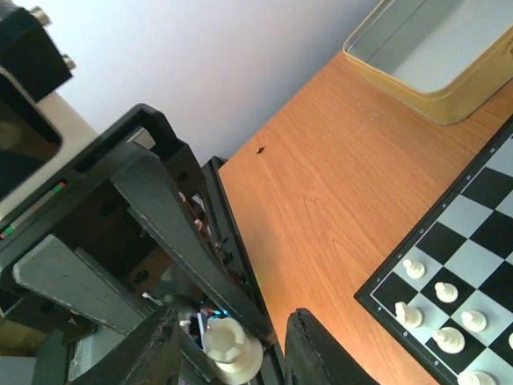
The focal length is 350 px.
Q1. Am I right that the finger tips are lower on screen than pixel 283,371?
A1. No.

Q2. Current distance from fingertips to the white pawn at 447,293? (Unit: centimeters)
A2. The white pawn at 447,293 lies roughly 26.8 centimeters from the fingertips.

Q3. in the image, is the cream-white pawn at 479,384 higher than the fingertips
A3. No.

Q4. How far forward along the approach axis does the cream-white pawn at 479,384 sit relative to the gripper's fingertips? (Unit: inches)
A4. Along the gripper's pointing direction, the cream-white pawn at 479,384 lies ahead of the fingertips by 3.6 inches.

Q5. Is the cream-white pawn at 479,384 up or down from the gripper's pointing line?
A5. To aim directly at the cream-white pawn at 479,384, the end effector must shift, in its own frame, down.

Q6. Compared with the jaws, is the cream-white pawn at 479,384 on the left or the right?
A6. With respect to the fingers, the cream-white pawn at 479,384 is located on the right.

